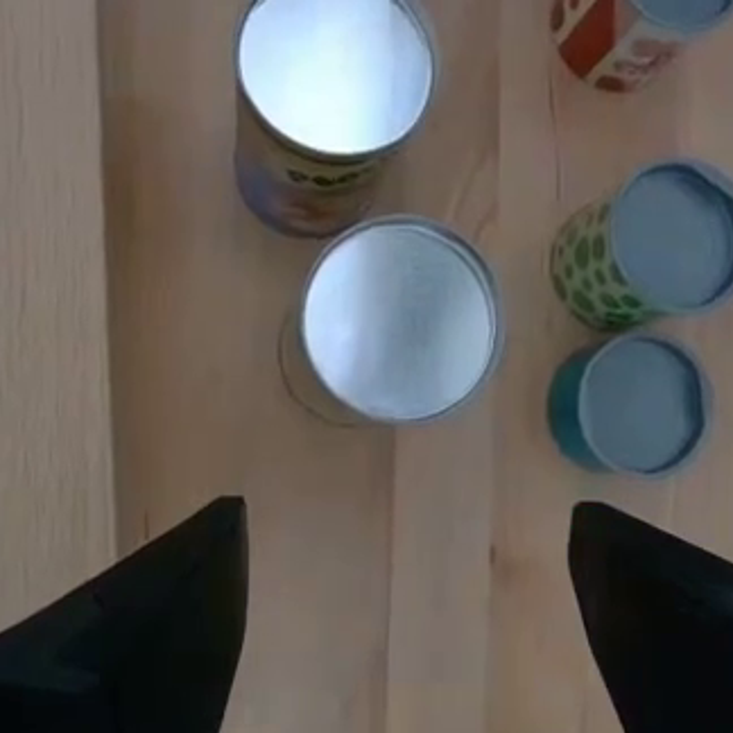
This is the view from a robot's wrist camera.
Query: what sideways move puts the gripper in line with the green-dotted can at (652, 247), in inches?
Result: Right 4.3 inches.
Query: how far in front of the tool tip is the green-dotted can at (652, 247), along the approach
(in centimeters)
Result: About 20.8 centimeters.
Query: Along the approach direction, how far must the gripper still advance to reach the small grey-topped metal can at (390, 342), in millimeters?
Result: About 133 millimeters.
